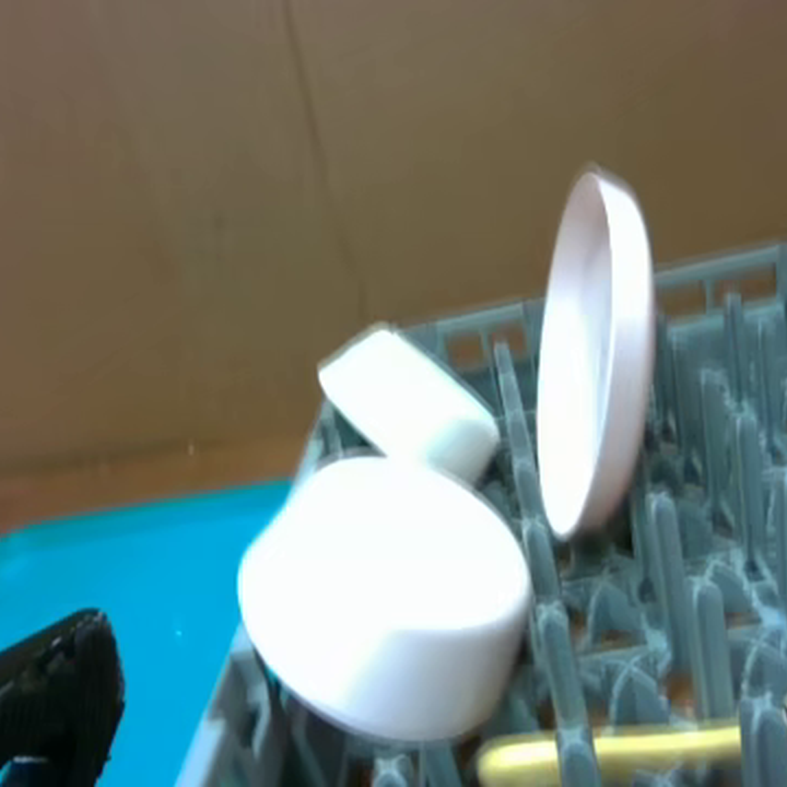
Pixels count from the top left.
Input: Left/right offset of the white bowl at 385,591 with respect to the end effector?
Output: left 2.4 cm
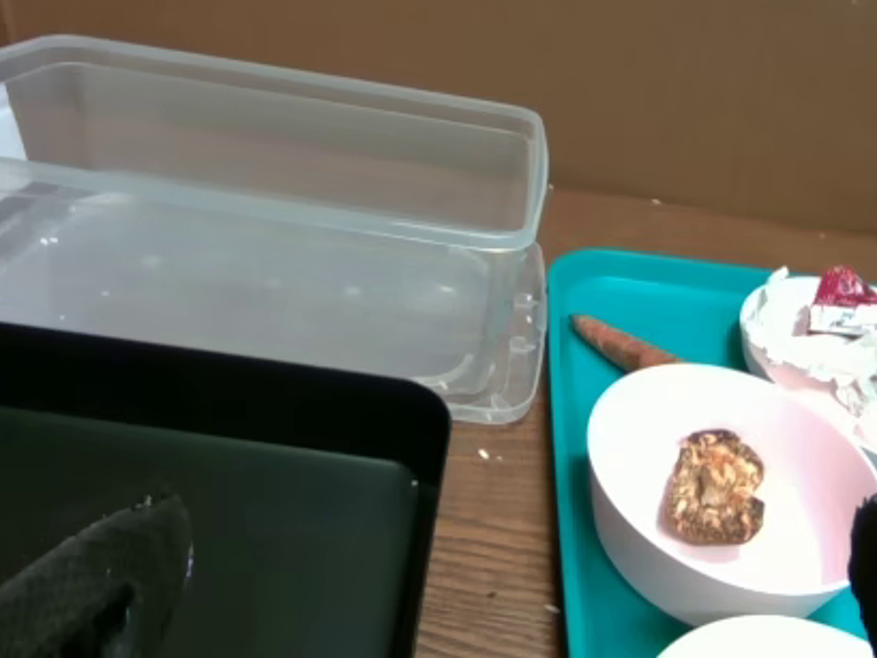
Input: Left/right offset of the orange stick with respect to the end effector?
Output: right 4.4 cm
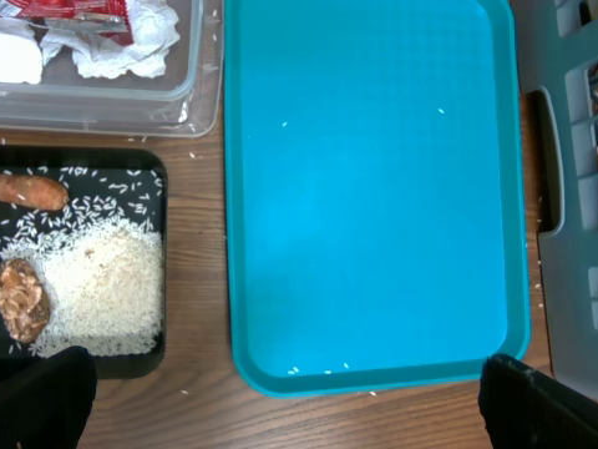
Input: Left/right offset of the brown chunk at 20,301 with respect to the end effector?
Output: left 21.9 cm
